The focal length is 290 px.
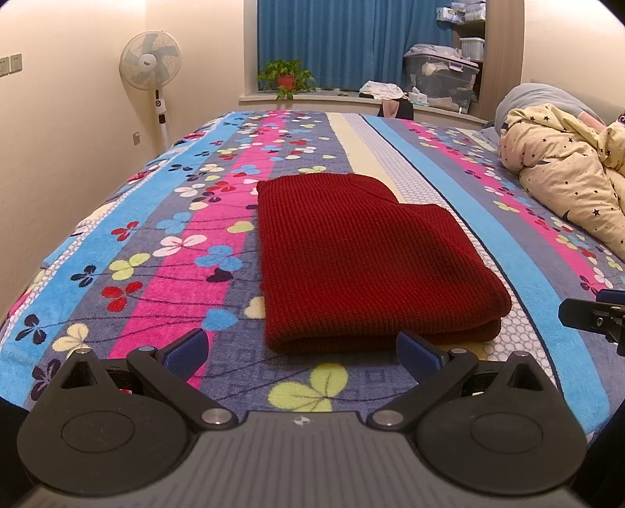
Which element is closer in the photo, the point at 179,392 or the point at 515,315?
the point at 179,392

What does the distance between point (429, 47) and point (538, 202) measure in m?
1.89

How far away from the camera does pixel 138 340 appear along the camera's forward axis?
275mm

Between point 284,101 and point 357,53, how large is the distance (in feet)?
3.21

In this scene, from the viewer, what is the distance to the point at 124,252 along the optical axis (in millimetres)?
406

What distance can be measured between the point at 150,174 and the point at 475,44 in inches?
103.94

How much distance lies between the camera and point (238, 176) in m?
0.68

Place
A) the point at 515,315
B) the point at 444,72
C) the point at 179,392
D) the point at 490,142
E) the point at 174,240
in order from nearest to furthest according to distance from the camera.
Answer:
the point at 179,392 < the point at 515,315 < the point at 174,240 < the point at 490,142 < the point at 444,72

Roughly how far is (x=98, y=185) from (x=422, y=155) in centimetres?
175.1

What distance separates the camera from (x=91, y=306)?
0.31 m

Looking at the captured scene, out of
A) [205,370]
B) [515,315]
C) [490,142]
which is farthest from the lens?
[490,142]

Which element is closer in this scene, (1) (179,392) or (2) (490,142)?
(1) (179,392)

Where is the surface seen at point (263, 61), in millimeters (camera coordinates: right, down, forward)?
(-373, -1823, 2182)

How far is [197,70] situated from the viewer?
5.490ft

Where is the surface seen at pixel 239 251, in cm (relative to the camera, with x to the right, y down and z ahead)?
(-9.4, -1.4, 41.8)

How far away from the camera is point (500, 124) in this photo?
3.199 ft

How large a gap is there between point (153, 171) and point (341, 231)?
641 millimetres

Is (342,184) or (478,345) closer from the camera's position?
(478,345)

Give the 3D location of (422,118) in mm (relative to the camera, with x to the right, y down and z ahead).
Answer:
(912, -1096, 1907)

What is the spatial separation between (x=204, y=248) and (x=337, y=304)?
0.817ft

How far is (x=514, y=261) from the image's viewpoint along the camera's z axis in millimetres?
415

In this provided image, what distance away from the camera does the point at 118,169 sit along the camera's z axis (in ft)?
5.23

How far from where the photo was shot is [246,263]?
395 millimetres
